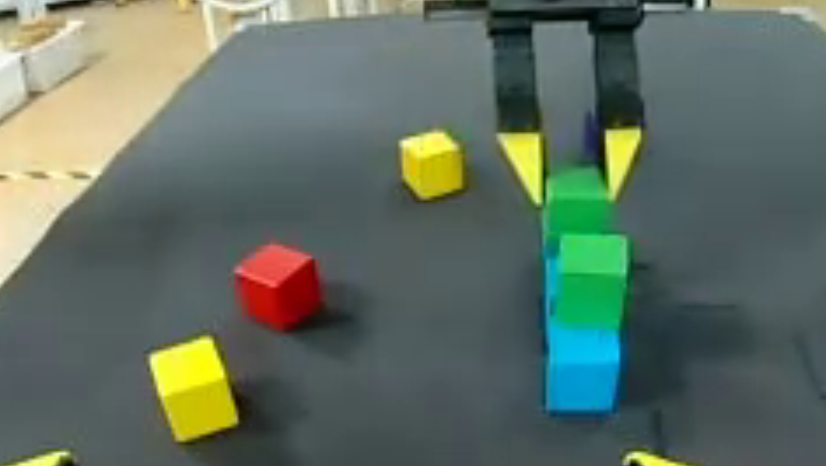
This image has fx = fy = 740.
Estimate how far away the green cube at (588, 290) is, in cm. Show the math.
Physical size ~ 4.0 cm
Endpoints: (583, 328), (597, 234)
Apparent size = sqrt((597 - 583)**2 + (328 - 234)**2) = 95 px
Depth = focal length * physical size / apparent size = 740 * 4.0 / 95 = 31.2 cm
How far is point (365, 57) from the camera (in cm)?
72.5
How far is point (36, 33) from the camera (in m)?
3.301
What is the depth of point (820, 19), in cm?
297.9
